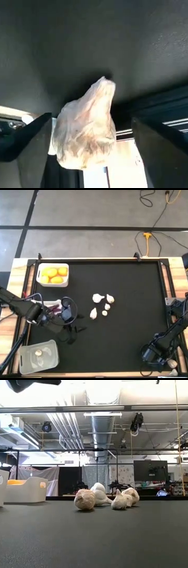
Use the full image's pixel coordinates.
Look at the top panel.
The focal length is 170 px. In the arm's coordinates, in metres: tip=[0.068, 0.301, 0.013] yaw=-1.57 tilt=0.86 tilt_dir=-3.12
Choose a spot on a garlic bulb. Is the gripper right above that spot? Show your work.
Garlic bulb: pixel (86, 128)
Spot straight below the gripper: (96, 122)
Gap right in the image ≈ -0.007 m
Gap up in the image ≈ -0.002 m
Image right, in the arm's axes = (cos(yaw), sin(yaw)) = (cos(-1.57), sin(-1.57)) = (0.001, -1.000)
Image up, in the arm's axes = (-sin(yaw), cos(yaw)) = (1.000, 0.001)
Move = gap right × image right + gap up × image up = -0.007 × (0.001, -1.000) + (-0.002) × (1.000, 0.001) = (-0.002, 0.007) m
Target = tip + move = (0.068, 0.301) + (-0.002, 0.007) = (0.066, 0.308) m
Length of the move = √((-0.002)² + 0.007²) = 0.007 m
Lined up (within 0.02 m)? 0.007 < 0.02, so yes
